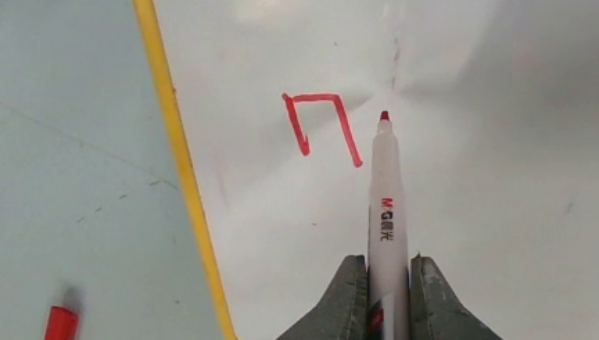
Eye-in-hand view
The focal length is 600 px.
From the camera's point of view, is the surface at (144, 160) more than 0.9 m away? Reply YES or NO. NO
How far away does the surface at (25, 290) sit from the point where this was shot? Close to 35.9 cm.
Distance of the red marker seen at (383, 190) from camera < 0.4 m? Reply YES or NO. YES
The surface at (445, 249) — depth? 24.7 cm.
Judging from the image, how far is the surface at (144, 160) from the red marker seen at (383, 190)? Looks like 22.6 cm.
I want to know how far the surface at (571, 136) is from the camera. The surface at (571, 136) sits about 20.2 cm away.
